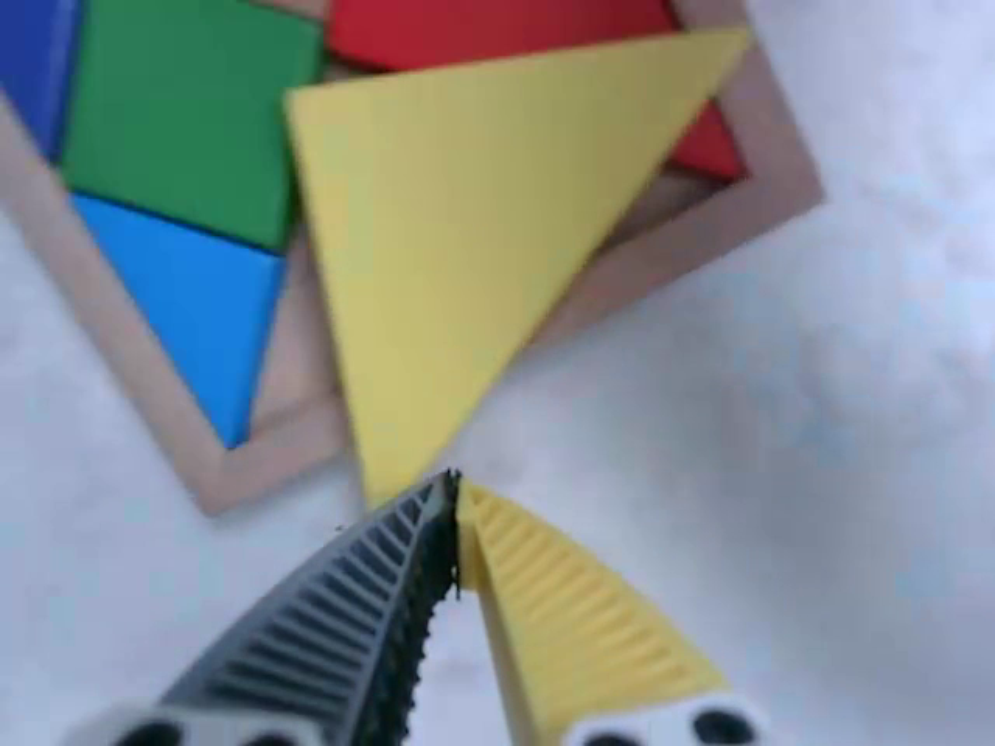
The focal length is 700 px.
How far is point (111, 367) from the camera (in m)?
0.12
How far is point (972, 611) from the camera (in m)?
0.14
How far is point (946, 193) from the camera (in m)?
0.12
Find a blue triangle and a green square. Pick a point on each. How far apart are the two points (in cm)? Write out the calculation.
Blue triangle: at (205, 288), depth ≈ 11.8 cm
Green square: at (174, 131), depth ≈ 11.3 cm
Gap in the image plane ≈ 2.5 cm
Depth gap = 11.8 - 11.3 = 0.5 cm
Straight-line distance = sqrt(gap in the image plane^2 + depth gap^2) = sqrt(2.5^2 + 0.5^2) = 2.5 cm
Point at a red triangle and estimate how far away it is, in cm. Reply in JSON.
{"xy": [395, 34], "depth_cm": 11.1}
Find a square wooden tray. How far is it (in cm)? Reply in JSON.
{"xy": [661, 241], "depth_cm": 11.6}
